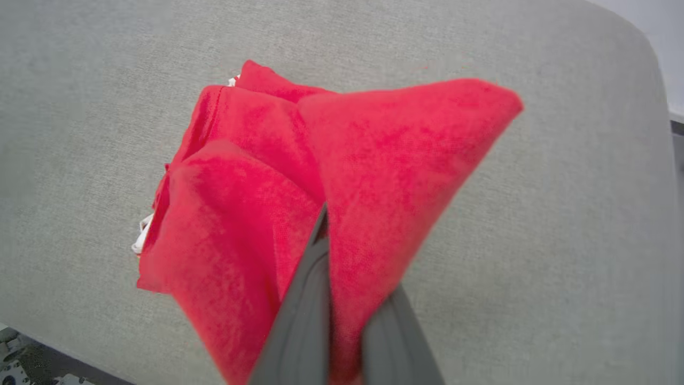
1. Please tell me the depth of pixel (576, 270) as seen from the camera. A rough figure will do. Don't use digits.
eight inches
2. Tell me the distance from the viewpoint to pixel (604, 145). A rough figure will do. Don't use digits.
nine inches
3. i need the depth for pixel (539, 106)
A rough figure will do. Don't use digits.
nine inches
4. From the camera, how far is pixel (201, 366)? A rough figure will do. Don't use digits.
eight inches
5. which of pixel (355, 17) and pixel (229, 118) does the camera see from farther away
pixel (355, 17)
